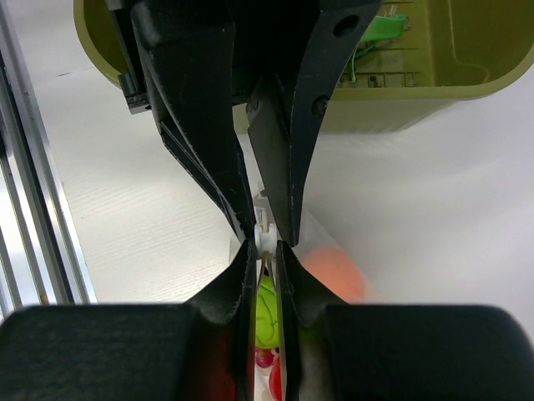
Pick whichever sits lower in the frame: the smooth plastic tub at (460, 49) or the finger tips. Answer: The finger tips.
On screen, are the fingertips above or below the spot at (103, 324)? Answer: Above.
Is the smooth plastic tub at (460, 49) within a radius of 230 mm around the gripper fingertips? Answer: No.
